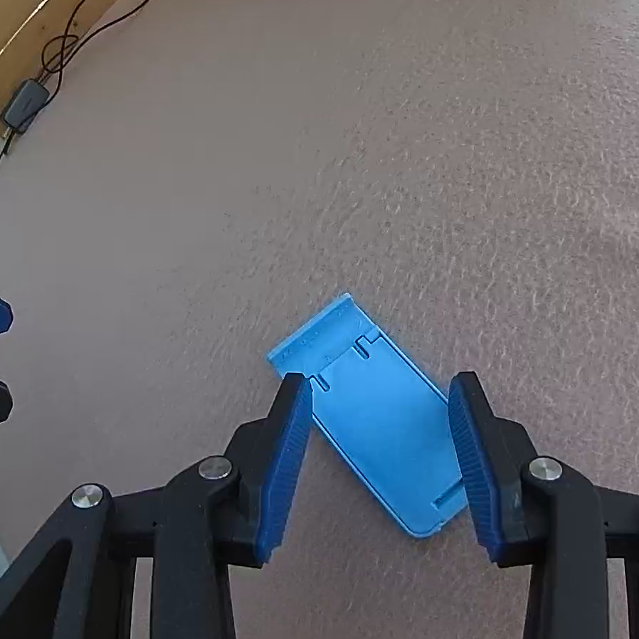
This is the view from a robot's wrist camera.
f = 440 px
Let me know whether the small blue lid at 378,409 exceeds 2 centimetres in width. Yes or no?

Yes.

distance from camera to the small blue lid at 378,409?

13.3 centimetres.

